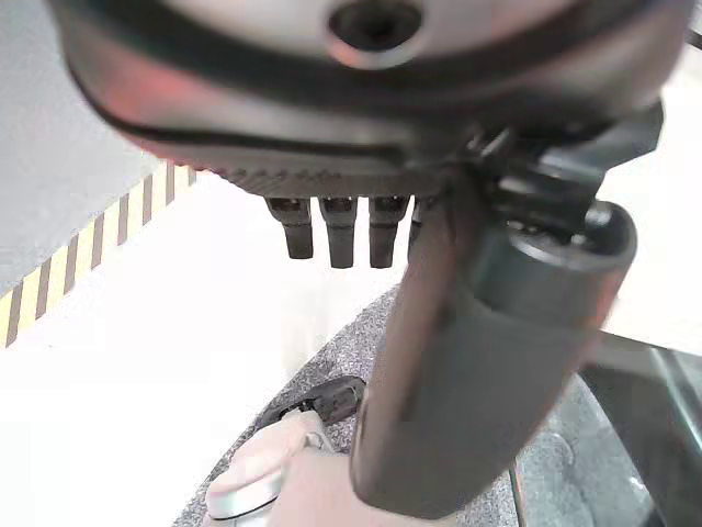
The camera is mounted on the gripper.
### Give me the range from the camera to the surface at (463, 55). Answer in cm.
4.5 cm

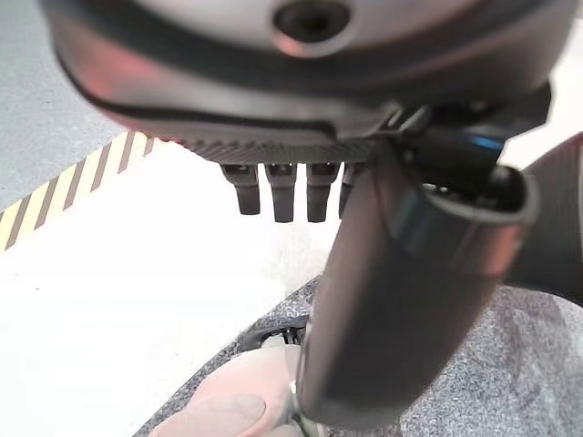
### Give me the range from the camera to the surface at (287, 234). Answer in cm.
56.2 cm

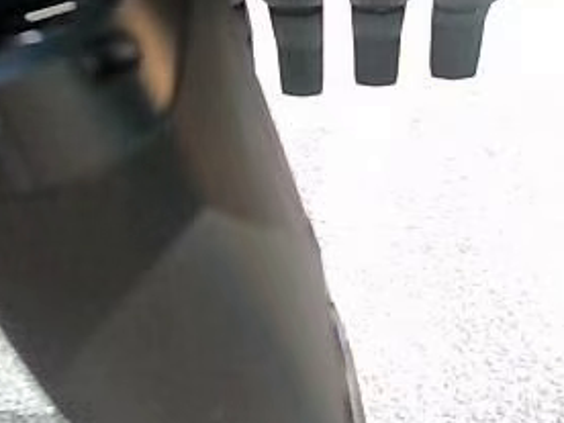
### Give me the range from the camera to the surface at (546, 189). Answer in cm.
61.1 cm

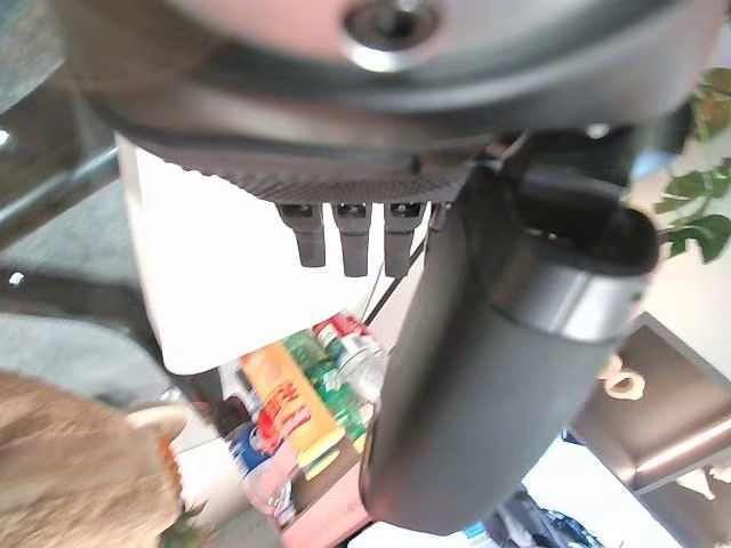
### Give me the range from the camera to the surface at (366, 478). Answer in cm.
11.8 cm

